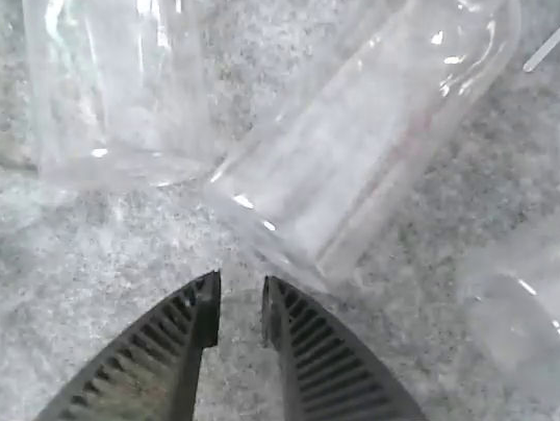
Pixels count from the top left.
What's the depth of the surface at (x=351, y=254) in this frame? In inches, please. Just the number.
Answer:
5.5
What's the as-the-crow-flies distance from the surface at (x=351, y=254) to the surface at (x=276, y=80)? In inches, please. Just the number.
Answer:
2.3
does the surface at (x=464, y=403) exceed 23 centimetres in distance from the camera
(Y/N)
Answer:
N
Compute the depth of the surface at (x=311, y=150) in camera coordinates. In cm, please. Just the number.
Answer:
14.2
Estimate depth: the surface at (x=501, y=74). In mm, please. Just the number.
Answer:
151
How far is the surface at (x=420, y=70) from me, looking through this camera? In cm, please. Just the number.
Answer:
14.8
